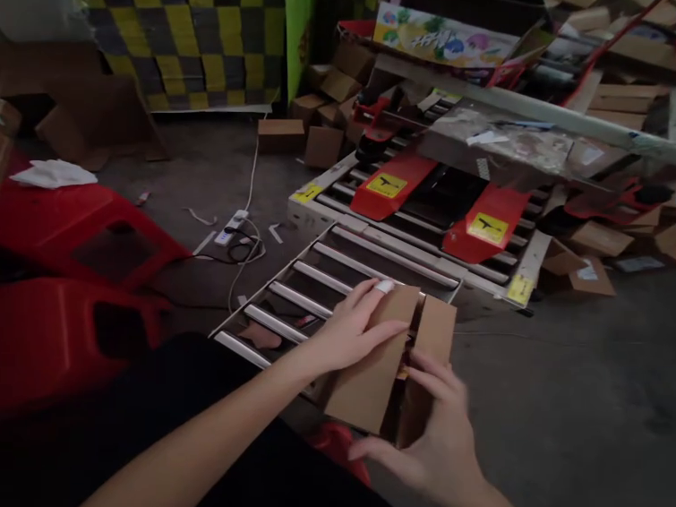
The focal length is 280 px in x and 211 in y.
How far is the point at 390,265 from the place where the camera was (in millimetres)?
641

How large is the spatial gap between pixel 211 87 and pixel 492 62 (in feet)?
4.39

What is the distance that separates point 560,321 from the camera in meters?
1.17

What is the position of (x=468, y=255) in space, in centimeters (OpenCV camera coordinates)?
(23.8, 0.5, 54.6)

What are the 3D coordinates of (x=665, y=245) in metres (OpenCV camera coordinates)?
(1.311, -0.042, 1.271)

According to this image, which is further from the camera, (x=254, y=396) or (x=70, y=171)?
(x=70, y=171)

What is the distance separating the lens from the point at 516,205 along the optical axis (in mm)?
550

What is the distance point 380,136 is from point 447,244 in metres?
0.30

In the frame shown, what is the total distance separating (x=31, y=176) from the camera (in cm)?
58.3

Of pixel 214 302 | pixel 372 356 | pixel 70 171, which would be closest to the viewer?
pixel 372 356

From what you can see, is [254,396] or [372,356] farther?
[372,356]

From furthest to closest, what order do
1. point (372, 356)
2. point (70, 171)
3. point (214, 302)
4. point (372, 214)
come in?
point (214, 302) > point (70, 171) > point (372, 214) > point (372, 356)

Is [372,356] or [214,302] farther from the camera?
[214,302]

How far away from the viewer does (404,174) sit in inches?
23.26

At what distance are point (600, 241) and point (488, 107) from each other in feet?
3.31

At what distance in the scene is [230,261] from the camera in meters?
1.08

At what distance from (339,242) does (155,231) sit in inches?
22.90

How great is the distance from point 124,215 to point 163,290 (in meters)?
0.43

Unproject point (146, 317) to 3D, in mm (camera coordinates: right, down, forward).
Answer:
(-550, 243, 771)

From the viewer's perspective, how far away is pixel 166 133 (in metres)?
1.30

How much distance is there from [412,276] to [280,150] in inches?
44.55

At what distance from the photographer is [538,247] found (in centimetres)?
63.8

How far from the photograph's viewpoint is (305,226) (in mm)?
659
